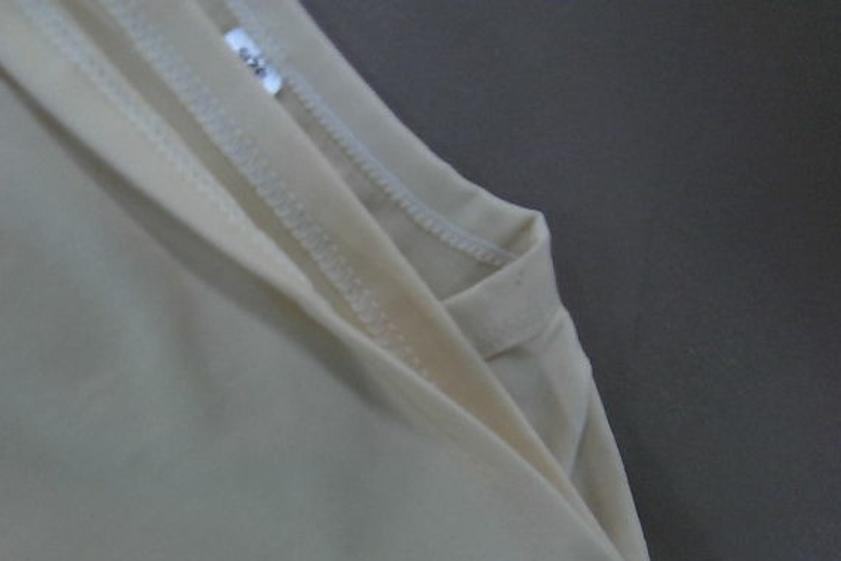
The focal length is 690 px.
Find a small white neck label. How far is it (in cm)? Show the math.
Position in the image: (239, 40)
Endpoints: (230, 29), (279, 89)
Size in the image = sqrt((279 - 230)^2 + (89 - 29)^2) = 77 px
Actual size ≈ 2.0 cm
Depth = focal length * actual size / size in the image = 690 * 2.0 / 77 = 17.9 cm
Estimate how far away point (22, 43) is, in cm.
17.4
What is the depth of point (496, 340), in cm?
17.7
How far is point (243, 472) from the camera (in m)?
0.182
